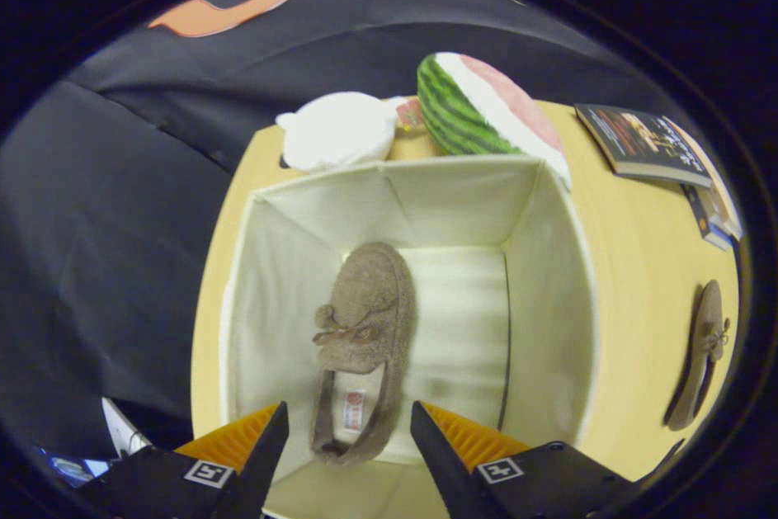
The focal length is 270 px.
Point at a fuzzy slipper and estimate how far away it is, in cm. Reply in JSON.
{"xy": [365, 318], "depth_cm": 23.6}
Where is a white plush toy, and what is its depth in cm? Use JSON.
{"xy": [339, 129], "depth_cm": 26.4}
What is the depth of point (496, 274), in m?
0.26
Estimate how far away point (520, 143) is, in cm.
17.1
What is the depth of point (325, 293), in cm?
27.7
